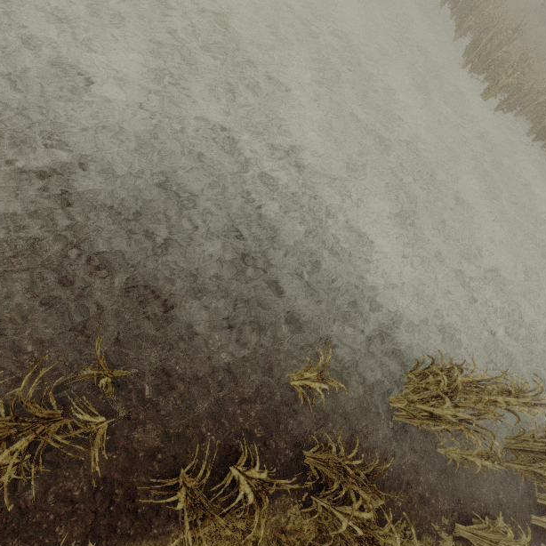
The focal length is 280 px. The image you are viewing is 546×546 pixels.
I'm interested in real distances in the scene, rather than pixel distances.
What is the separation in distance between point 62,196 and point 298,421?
5.61m

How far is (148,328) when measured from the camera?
460 cm

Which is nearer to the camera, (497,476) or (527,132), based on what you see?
(497,476)

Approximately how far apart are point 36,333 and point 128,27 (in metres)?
7.55

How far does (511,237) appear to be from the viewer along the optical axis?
10.0 metres

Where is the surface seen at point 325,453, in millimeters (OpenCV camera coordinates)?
(810, 2791, 4439)

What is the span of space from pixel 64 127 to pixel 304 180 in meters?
5.14

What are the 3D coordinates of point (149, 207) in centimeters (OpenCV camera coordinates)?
(-233, -124, 540)

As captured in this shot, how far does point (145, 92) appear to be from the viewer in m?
6.41

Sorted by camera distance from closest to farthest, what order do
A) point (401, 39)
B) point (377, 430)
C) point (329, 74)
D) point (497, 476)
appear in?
point (377, 430), point (497, 476), point (329, 74), point (401, 39)

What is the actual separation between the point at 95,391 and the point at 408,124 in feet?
39.7

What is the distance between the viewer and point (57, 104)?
18.1ft

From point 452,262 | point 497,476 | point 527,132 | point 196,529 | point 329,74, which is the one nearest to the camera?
point 196,529

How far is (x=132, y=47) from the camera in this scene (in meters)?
6.80

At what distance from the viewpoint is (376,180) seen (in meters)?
8.44

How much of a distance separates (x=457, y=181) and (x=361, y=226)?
5.48m

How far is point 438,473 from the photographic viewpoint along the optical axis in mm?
5530

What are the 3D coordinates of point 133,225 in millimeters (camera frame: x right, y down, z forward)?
(-2518, -864, 5158)

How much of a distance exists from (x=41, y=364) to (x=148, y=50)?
24.2 ft

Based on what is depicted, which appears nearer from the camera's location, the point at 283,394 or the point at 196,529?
the point at 196,529

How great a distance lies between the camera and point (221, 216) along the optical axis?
591 cm

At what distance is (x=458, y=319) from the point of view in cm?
745

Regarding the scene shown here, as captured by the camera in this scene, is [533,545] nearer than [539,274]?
Yes
